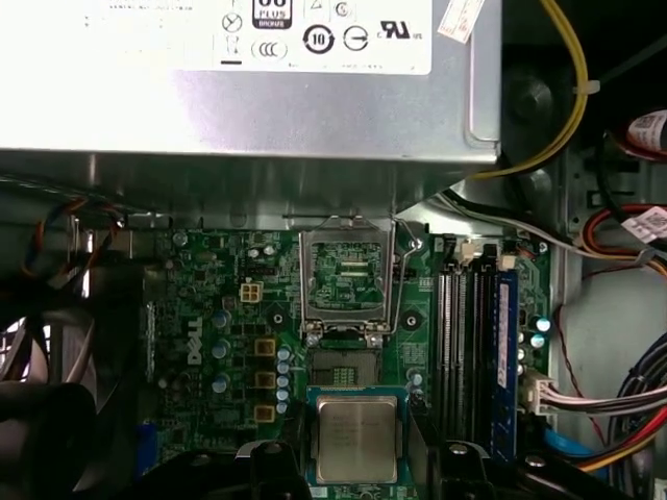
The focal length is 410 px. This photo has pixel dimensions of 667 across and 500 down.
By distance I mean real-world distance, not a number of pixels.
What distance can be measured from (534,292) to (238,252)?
171mm

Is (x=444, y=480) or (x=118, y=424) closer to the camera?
(x=444, y=480)

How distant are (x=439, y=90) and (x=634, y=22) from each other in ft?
0.59

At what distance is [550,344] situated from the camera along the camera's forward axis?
0.24 m

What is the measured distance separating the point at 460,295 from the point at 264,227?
4.63 inches

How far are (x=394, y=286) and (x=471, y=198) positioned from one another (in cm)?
7.1

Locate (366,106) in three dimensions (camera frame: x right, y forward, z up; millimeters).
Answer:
(7, 91, 33)

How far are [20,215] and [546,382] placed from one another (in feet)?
0.81

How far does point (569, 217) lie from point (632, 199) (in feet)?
0.13

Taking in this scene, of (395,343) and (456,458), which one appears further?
(395,343)

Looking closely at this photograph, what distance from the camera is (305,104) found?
91 millimetres

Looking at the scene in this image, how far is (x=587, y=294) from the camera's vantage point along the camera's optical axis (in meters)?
0.25

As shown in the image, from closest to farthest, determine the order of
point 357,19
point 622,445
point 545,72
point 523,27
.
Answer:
point 357,19 → point 622,445 → point 523,27 → point 545,72

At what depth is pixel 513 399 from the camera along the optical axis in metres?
0.20

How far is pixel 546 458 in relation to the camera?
10.6cm

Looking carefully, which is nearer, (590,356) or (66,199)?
(66,199)

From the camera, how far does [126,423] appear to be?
17.7 centimetres

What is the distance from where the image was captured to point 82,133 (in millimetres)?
89

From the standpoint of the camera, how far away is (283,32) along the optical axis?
0.296ft

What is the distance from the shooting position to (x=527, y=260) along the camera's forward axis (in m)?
0.23

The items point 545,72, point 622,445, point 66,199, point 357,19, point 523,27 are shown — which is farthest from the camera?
point 545,72

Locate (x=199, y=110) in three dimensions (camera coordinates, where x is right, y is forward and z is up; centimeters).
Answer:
(-2.9, 9.0, 3.2)

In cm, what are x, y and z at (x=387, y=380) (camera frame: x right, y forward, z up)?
(3.0, 23.4, -7.1)
